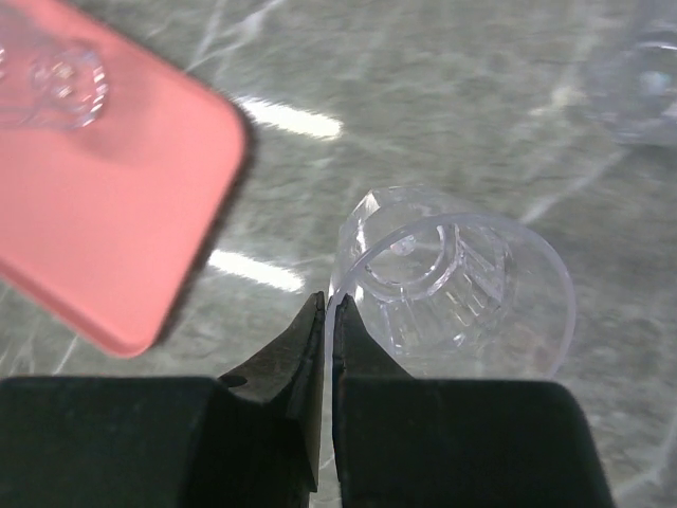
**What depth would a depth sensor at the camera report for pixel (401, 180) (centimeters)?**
27.3 centimeters or so.

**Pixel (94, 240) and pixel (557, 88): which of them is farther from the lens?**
The farther one is pixel (94, 240).

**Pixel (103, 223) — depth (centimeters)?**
Roughly 32.4 centimeters from the viewpoint.

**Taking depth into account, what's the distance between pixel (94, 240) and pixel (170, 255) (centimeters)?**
Looks like 6.9 centimeters.

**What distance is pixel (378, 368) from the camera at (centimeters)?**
Around 8.1 centimeters.

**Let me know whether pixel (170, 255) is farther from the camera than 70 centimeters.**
no

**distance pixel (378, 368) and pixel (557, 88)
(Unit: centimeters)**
It's about 23.6 centimeters.

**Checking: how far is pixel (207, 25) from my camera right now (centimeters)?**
The depth is 28.3 centimeters.

